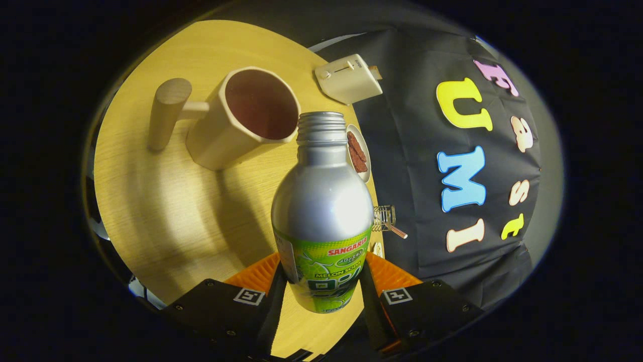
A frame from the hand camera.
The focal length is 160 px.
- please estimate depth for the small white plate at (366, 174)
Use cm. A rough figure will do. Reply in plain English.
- Approximately 55 cm.
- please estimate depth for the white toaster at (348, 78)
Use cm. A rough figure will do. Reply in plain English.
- Approximately 36 cm.
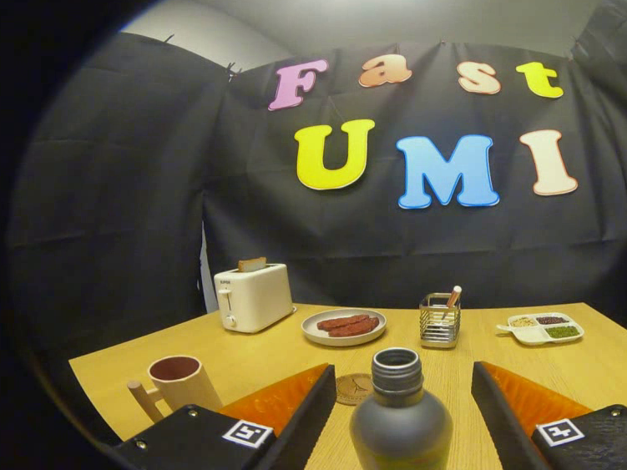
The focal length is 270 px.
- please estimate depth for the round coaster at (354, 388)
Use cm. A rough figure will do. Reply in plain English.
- Approximately 33 cm.
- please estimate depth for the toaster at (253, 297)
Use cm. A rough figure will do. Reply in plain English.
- Approximately 65 cm.
